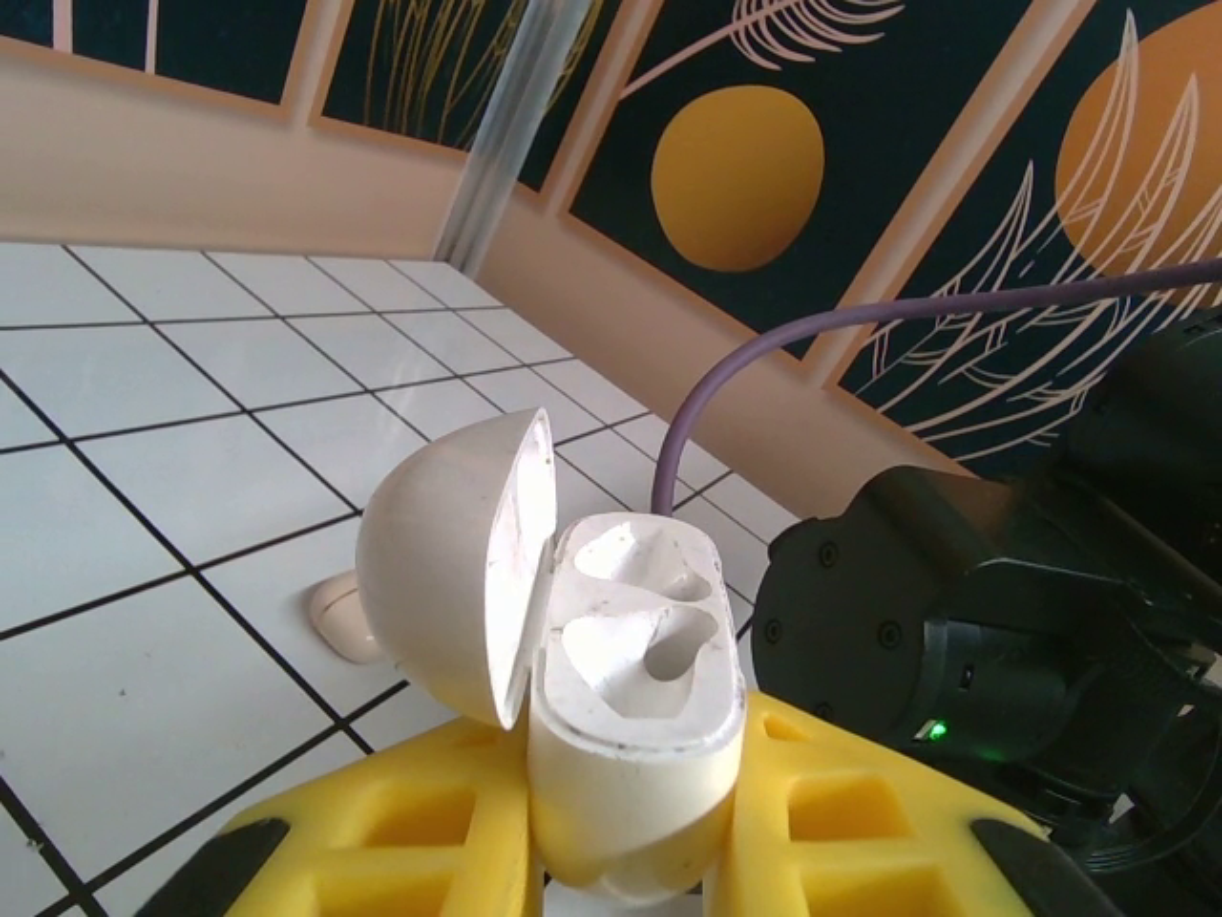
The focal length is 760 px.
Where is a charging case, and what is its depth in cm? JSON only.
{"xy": [608, 621], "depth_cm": 7.7}
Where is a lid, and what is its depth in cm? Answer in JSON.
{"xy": [461, 524], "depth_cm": 7.2}
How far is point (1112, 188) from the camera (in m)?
0.609
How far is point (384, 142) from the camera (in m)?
0.729
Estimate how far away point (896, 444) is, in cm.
72.3
